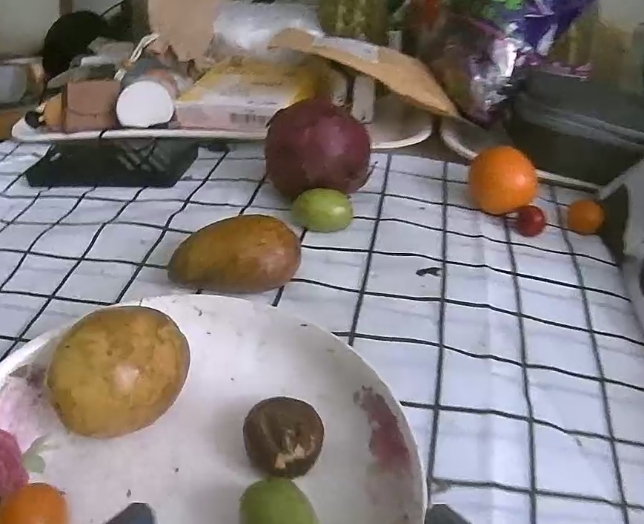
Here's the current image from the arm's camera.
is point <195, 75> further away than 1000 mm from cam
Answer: No
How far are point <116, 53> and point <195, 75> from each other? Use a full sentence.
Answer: Taking depth into account, point <116, 53> and point <195, 75> are 212 mm apart.
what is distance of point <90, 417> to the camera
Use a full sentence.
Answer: The range from the camera to point <90, 417> is 197 mm.
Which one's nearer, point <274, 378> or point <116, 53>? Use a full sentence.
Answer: Between point <274, 378> and point <116, 53>, the lens is nearest to point <274, 378>.
